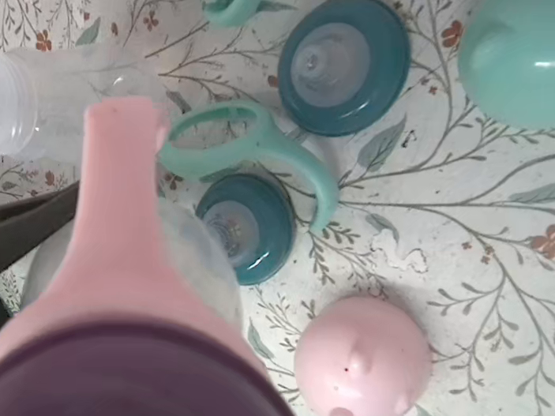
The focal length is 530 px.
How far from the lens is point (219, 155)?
0.31 meters

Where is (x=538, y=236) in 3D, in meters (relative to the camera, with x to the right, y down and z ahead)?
(0.116, 0.016, 0.312)

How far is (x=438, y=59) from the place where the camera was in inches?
12.66

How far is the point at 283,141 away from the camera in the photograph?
321mm

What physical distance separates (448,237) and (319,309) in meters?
0.08

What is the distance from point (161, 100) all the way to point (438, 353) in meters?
0.23

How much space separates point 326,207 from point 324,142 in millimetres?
42

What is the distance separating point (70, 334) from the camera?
74mm

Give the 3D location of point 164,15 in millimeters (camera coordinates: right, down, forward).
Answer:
(-80, -124, 379)

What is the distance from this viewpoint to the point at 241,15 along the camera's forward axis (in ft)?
1.10

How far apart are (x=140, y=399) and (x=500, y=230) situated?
0.27 metres

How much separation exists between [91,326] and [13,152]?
0.779 feet

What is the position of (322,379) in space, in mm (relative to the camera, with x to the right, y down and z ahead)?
(22, 87, 303)

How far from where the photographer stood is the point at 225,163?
12.33 inches

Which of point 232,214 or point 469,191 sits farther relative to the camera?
point 232,214

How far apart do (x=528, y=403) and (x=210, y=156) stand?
201 mm

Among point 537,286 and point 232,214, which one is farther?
point 232,214

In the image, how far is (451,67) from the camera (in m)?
0.32

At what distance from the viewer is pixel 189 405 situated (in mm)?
75

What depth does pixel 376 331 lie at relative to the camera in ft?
1.02
